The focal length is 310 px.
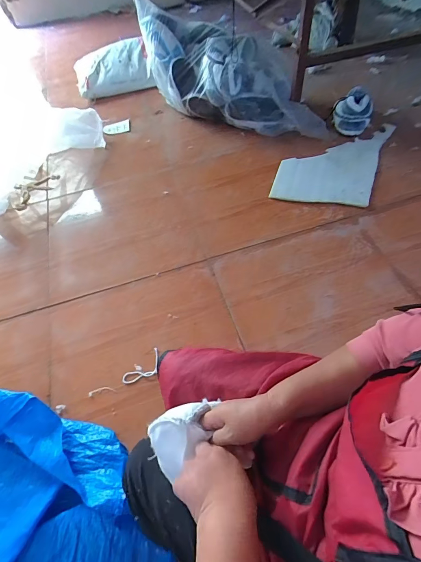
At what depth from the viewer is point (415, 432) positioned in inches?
9.52

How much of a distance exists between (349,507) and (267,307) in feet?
2.627

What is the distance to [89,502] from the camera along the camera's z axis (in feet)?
2.209

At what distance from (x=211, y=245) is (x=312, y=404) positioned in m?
0.846

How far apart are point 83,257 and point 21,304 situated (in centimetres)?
26.7

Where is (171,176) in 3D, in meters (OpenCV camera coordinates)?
(-0.184, -0.489, 1.460)

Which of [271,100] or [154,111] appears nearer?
[271,100]

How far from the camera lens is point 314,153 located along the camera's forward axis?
5.019 ft

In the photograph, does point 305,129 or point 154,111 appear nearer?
point 305,129

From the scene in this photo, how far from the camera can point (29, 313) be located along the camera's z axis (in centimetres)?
107.9

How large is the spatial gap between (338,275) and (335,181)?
1.520 ft

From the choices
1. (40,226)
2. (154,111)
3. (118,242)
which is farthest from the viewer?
(154,111)

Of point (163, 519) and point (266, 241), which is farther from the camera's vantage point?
point (266, 241)

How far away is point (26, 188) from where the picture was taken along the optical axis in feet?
4.845

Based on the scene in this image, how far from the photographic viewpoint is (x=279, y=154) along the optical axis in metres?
1.510

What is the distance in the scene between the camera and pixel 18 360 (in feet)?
3.256

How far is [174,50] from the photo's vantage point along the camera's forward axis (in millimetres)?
1532

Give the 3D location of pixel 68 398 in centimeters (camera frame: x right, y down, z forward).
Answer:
(-42.2, 34.8, 92.3)

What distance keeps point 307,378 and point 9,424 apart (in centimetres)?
81.0

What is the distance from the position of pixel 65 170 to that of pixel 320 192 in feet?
4.041

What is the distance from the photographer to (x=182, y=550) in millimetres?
464

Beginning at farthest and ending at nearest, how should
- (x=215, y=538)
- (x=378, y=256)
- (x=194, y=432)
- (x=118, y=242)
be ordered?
1. (x=118, y=242)
2. (x=378, y=256)
3. (x=194, y=432)
4. (x=215, y=538)

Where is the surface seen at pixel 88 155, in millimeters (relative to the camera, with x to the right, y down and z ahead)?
(-641, -660, 1634)
